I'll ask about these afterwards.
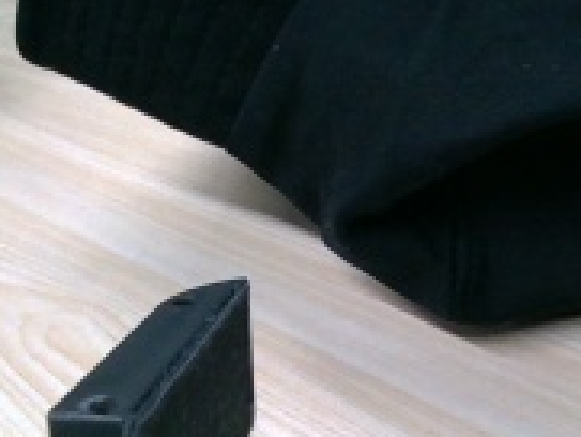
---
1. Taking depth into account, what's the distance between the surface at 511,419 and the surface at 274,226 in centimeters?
11.6 centimeters
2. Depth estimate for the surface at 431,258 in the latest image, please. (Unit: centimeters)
16.4 centimeters
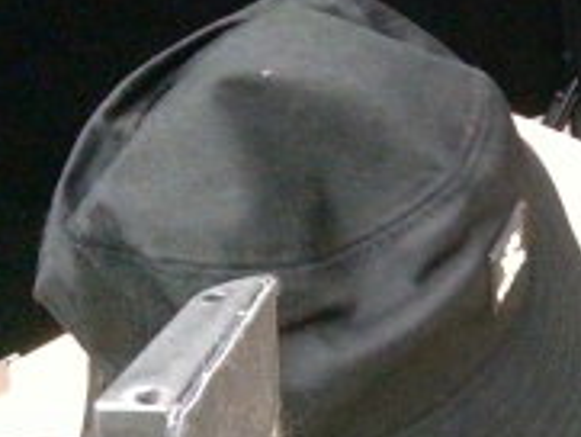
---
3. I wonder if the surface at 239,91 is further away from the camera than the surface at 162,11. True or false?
false
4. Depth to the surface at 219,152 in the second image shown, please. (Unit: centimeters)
22.8 centimeters
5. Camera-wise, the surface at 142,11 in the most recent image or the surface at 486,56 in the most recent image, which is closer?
the surface at 142,11 in the most recent image
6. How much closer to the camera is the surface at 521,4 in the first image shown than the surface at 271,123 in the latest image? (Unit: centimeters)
9.1 centimeters
